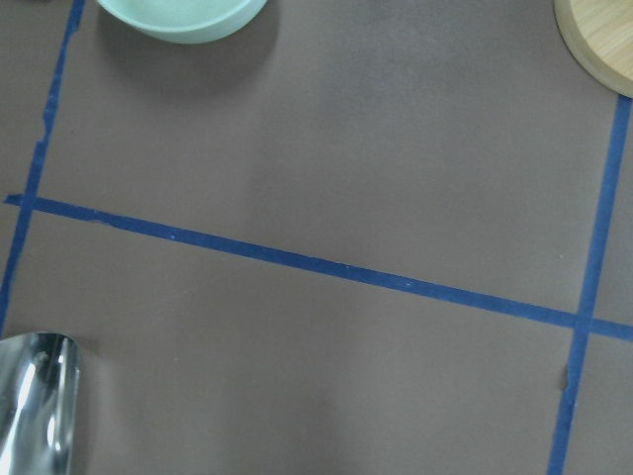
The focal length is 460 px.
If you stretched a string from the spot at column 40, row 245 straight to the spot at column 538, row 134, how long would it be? 36.5 cm
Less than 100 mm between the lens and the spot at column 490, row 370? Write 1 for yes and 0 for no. 0
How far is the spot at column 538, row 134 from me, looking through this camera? 31.6 cm
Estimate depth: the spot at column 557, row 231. 31.1 cm
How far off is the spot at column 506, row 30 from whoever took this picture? 32.2 cm
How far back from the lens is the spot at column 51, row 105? 33.9 cm
